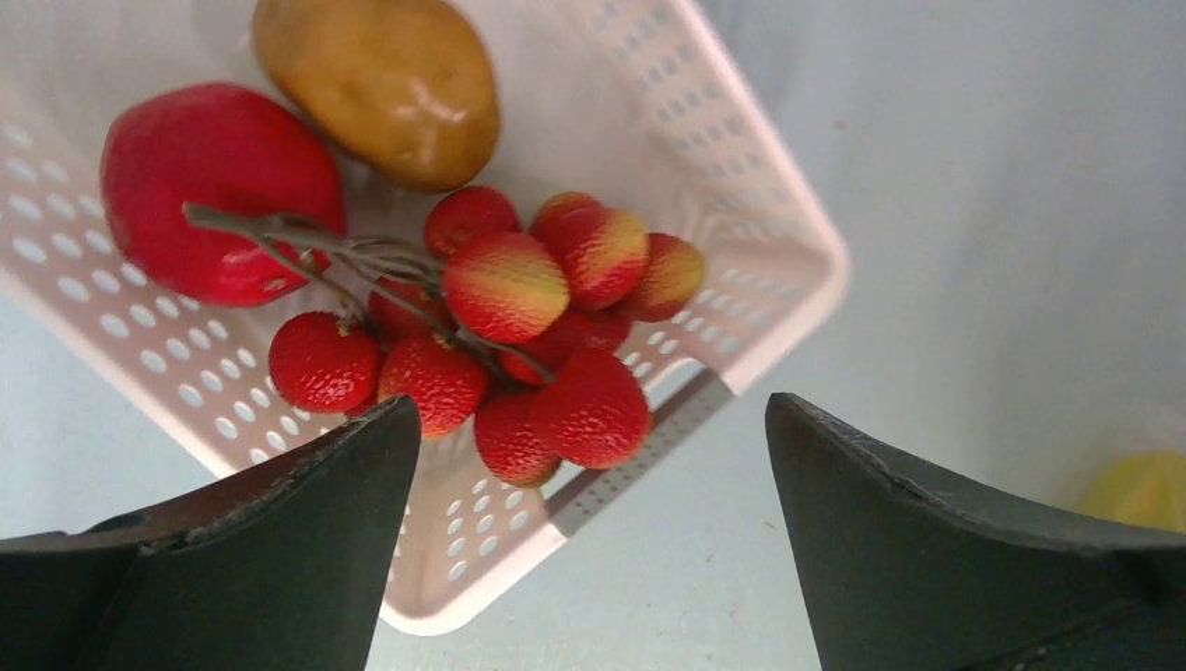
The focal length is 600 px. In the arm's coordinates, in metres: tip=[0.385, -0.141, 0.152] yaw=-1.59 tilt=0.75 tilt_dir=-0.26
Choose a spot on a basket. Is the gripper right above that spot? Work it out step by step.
Basket: at (639, 129)
Where the gripper would land: (558, 371)
Gap right in the picture ~ 0.050 m
Gap up in the picture ~ 0.092 m
Picture right, in the arm's axes = (cos(yaw), sin(yaw)) = (cos(-1.59), sin(-1.59)) = (-0.019, -1.000)
Picture up, in the arm's axes = (-sin(yaw), cos(yaw)) = (1.000, -0.019)
Move = gap right * picture right + gap up * picture up = 0.050 * (-0.019, -1.000) + 0.092 * (1.000, -0.019) = (0.091, -0.052) m
Target = tip + move = (0.385, -0.141) + (0.091, -0.052) = (0.476, -0.193) m
Distance to move = sqrt(0.091**2 + (-0.052)**2) = 0.105 m
Lined up (within 0.02 m)? 0.105 >= 0.02, so no
